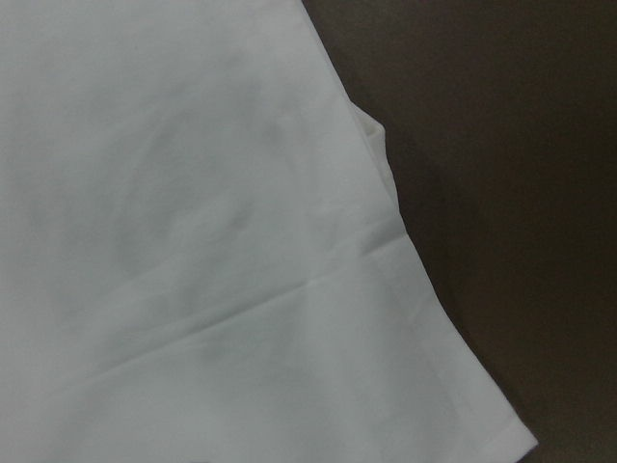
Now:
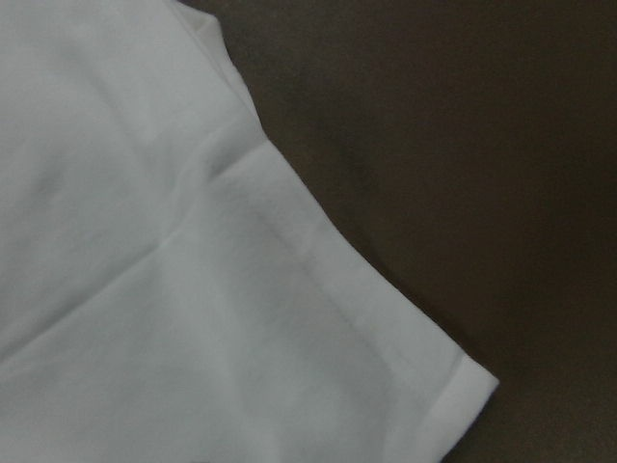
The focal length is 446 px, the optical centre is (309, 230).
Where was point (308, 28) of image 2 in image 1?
[450, 147]
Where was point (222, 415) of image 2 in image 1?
[331, 414]
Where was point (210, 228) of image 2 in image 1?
[349, 282]
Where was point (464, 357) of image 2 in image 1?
[515, 418]
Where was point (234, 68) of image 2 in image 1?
[390, 169]
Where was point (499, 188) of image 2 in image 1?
[572, 300]
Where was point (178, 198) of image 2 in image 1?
[330, 256]
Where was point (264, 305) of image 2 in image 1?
[376, 345]
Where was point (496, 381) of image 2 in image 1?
[536, 442]
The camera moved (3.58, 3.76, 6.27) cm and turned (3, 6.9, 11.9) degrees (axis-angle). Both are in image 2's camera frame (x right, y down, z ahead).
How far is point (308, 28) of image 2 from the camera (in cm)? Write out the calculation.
In image 1: (450, 147)
Lens distortion: small
Without the rotation = (450, 147) rotated by (-3, -6.9, -11.9) degrees = (375, 152)
Parallax in y = 152 − 28 = 124 px
Pixels from centre = 152 − 230 = -78 px
Depth = (focal length × move down − pixels from centre × move ahead) ÷ parallax = (446 × 3.76 − (-78) × 6.27) ÷ 124 = (1676.96 − (-489.06)) ÷ 124 = 2166.02 ÷ 124 = 17.5 cm
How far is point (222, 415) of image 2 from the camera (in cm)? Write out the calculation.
In image 1: (331, 414)
Lens distortion: small
Without the rotation = (331, 414) rotated by (-3, -6.9, -11.9) degrees = (318, 438)
Parallax in x = 318 − 222 = 96 px
Pixels from centre = 318 − 309 = 9 px
Depth = (focal length × move right − pixels from centre × move ahead) ÷ parallax = (446 × 3.58 − 9 × 6.27) ÷ 96 = (1596.68 − 56.43) ÷ 96 = 1540.25 ÷ 96 = 16.0 cm
